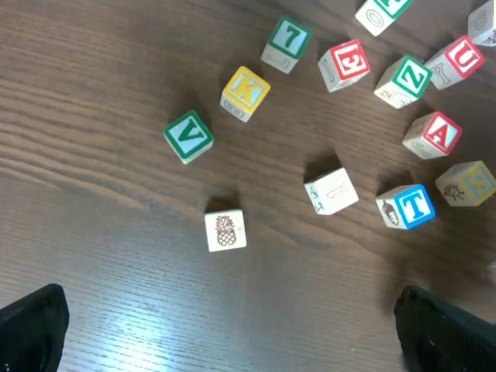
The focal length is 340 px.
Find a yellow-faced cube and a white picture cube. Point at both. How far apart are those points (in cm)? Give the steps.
Yellow-faced cube: at (245, 91), depth ≈ 27.4 cm
White picture cube: at (331, 190), depth ≈ 27.7 cm
Difference across the image ≈ 10.8 cm
Depth difference = 27.7 − 27.4 = 0.3 cm
Total distance = √(difference across the image² + depth difference²) = √(10.8² + 0.3²) = 10.8 cm
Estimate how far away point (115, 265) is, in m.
0.285
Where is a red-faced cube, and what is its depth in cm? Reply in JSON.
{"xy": [344, 66], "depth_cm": 28.5}
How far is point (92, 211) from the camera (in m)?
0.286
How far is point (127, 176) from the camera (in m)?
0.291
